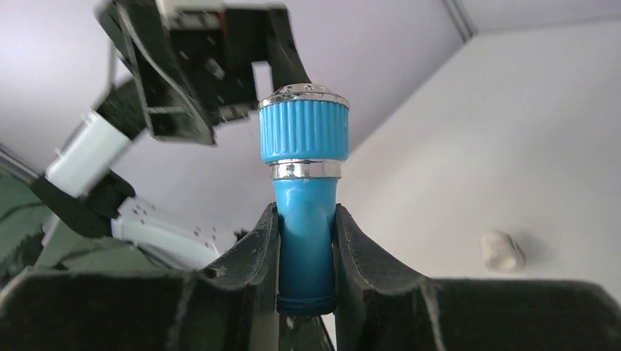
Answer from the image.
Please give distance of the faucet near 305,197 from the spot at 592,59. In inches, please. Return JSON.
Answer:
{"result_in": 24.6}
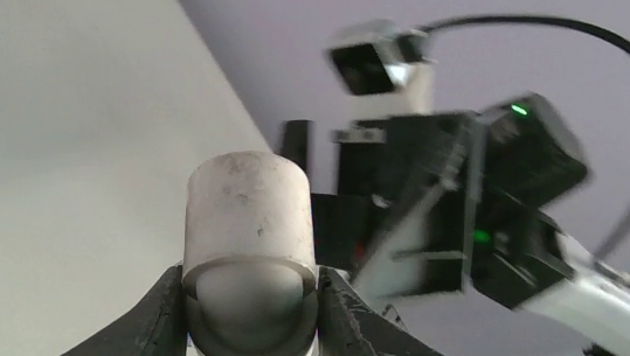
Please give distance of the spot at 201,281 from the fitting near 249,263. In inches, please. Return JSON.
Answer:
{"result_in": 0.5}
